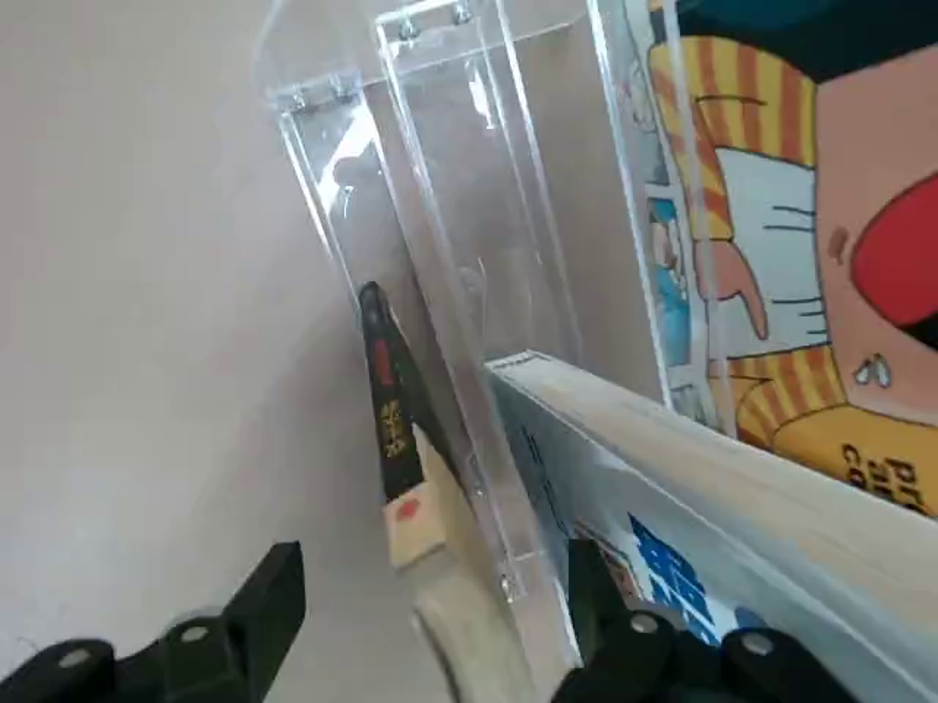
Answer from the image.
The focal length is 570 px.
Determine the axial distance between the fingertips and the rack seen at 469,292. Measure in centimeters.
17.7
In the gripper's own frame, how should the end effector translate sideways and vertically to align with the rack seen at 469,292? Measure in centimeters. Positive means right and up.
[0.7, 7.0]
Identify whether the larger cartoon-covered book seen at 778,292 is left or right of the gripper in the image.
right
